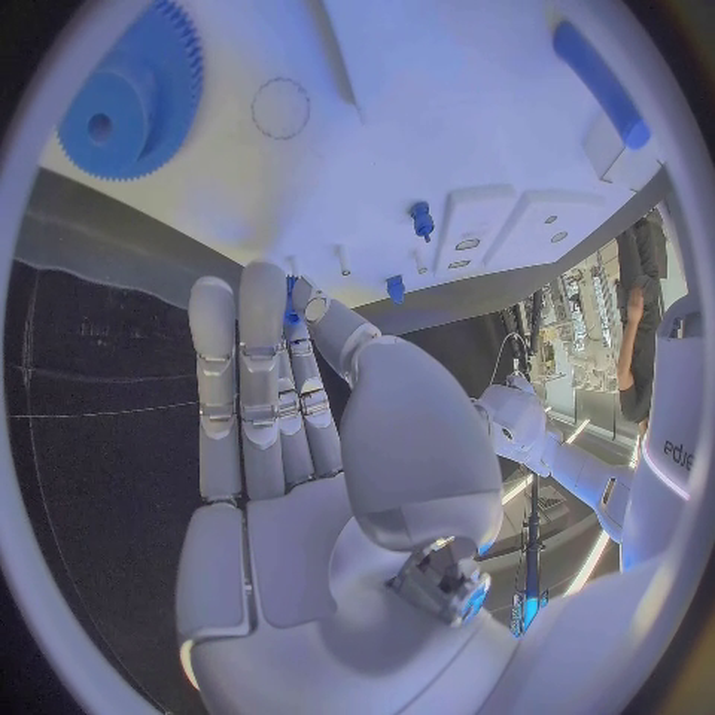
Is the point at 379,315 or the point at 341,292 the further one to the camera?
the point at 379,315

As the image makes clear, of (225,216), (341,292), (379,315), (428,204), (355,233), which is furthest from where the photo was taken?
(379,315)

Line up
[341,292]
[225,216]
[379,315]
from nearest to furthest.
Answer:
[225,216] → [341,292] → [379,315]

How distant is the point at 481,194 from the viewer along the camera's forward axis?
0.102 m

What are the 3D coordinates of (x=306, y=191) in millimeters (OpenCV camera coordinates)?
(-25, -75, 97)

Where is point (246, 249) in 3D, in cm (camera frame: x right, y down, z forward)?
(-7.8, -6.5, 13.0)

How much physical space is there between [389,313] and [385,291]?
12.3cm

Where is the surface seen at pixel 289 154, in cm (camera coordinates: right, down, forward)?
(-2.9, -7.6, 7.3)

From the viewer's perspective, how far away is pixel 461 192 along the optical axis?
0.105 metres

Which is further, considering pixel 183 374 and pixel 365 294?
pixel 183 374

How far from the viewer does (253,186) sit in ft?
0.275

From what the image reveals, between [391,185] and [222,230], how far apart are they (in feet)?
0.355

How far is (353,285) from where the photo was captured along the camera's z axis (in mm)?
235

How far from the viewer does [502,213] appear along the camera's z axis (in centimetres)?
12.0

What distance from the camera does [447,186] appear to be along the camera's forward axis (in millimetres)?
103

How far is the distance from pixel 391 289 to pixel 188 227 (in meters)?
0.199

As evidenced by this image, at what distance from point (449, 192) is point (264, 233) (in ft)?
0.417

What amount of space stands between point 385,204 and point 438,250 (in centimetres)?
8.4

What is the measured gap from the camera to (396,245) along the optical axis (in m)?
0.166

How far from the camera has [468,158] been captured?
0.080 m

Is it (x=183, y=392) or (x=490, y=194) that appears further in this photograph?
(x=183, y=392)

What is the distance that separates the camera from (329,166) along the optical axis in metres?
0.084

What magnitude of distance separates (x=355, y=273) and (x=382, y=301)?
0.117 meters
